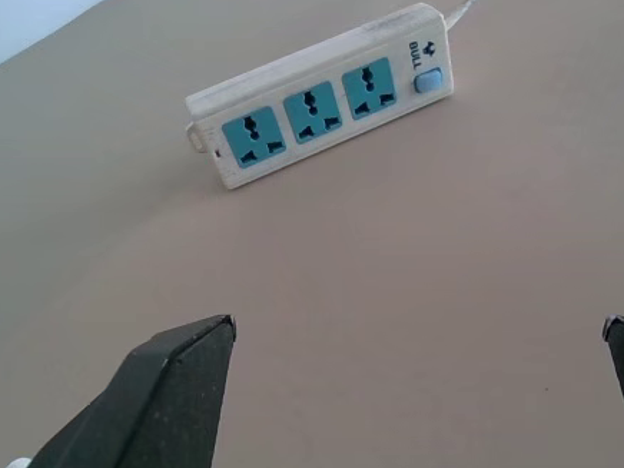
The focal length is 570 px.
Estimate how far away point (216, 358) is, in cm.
9.5
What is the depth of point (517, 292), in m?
0.276
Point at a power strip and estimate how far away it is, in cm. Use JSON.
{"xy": [319, 96], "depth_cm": 35.1}
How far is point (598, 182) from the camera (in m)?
0.313
